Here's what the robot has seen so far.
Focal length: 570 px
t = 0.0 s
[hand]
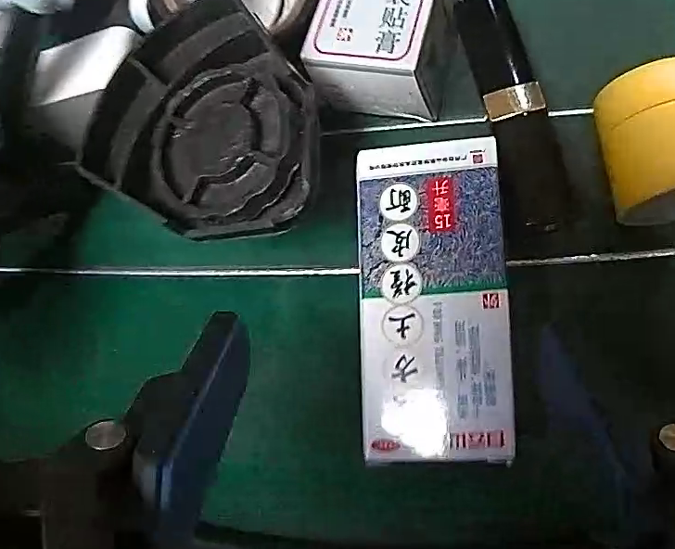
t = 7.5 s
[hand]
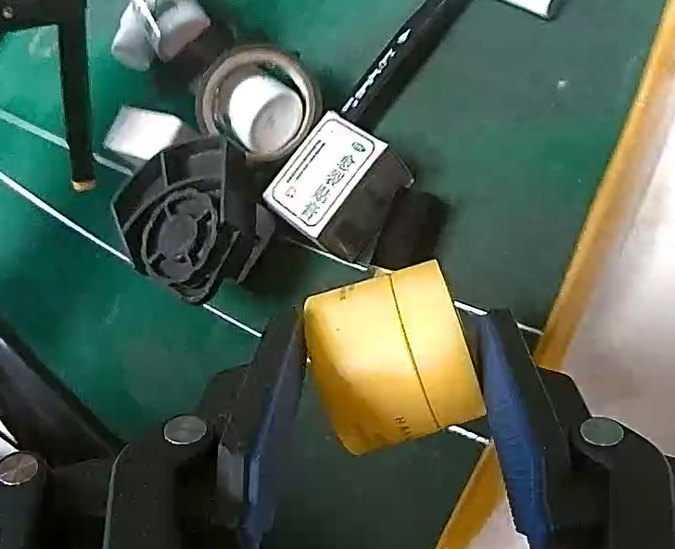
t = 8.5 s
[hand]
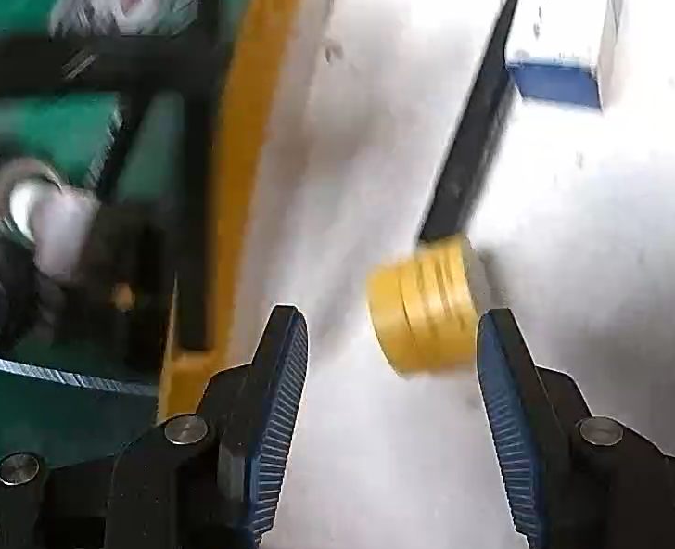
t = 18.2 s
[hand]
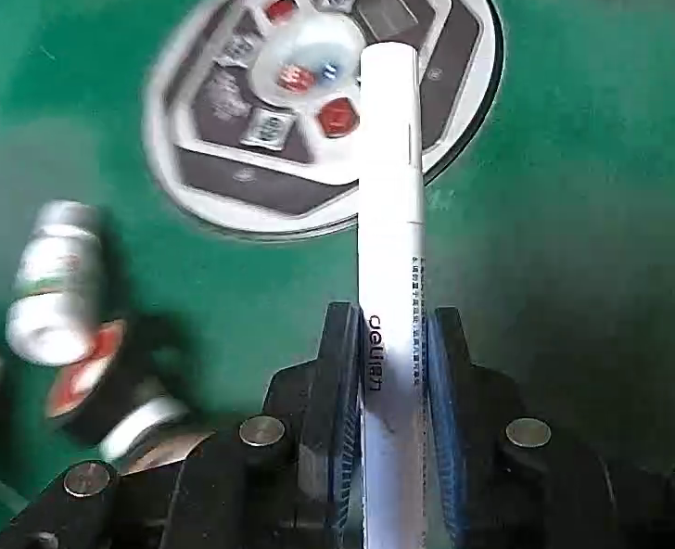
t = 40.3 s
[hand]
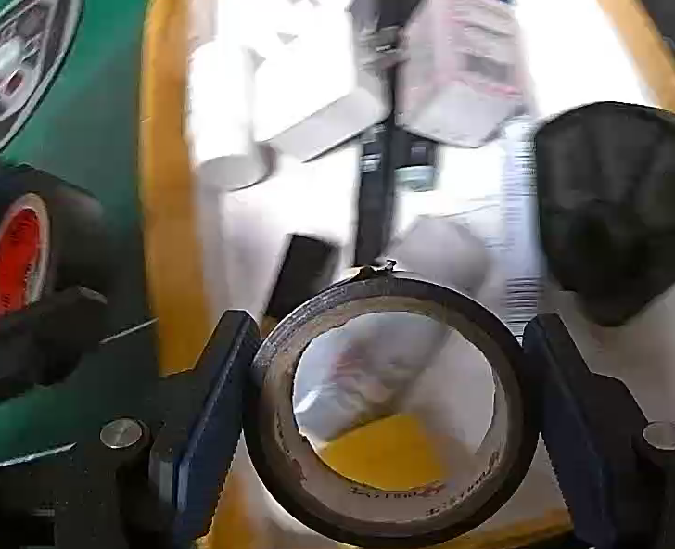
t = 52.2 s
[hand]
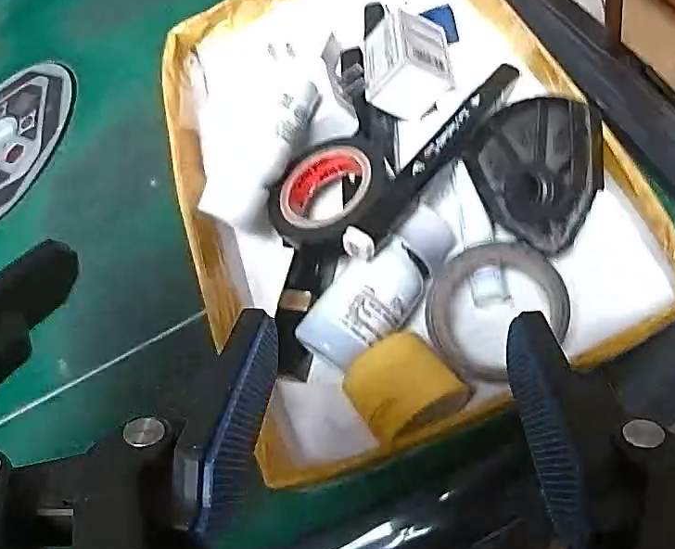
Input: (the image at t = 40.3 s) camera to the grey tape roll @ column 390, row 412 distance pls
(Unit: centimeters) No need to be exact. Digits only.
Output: 18
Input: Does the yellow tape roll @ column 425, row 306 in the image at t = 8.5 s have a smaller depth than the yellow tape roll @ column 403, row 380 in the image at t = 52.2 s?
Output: yes
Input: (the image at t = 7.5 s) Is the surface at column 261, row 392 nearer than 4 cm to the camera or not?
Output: no
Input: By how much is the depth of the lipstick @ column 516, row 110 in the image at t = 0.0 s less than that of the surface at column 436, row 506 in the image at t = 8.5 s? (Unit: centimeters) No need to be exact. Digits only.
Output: 4
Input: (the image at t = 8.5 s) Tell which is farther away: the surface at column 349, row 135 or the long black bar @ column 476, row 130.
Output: surface at column 349, row 135
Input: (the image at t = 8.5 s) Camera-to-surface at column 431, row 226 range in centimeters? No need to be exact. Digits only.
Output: 21
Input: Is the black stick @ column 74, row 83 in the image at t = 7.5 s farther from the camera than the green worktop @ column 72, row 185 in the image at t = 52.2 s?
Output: no
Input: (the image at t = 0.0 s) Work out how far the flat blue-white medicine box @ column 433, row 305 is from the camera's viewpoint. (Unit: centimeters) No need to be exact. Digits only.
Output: 13
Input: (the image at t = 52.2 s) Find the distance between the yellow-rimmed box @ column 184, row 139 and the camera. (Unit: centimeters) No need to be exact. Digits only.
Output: 30
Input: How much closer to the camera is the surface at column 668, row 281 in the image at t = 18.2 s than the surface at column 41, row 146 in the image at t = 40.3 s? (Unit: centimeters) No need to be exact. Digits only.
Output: 15
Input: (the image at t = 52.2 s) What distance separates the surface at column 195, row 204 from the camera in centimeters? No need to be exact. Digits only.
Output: 28
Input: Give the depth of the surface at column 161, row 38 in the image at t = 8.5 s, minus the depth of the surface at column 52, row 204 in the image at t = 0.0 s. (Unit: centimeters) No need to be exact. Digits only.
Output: -6
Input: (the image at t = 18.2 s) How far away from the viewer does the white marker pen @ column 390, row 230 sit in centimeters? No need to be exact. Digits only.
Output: 12
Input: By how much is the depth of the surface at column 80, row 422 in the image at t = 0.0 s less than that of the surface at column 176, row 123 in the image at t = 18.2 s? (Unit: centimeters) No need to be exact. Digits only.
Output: 9
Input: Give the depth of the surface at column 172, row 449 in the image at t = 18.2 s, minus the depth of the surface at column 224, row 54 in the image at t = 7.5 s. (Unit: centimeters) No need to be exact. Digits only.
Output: -6
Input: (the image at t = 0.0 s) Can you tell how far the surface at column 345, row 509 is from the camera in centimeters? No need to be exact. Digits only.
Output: 17
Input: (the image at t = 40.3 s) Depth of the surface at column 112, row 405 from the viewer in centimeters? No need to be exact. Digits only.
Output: 25
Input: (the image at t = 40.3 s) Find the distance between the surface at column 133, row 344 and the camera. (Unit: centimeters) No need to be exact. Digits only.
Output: 26
